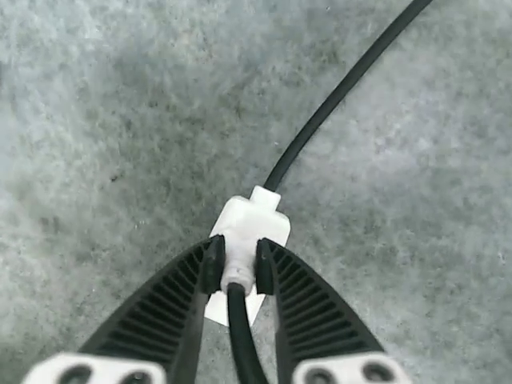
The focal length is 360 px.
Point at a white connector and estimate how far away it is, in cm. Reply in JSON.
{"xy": [246, 222], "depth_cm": 12.9}
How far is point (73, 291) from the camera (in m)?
0.15
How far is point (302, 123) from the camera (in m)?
0.14
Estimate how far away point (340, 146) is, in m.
0.14
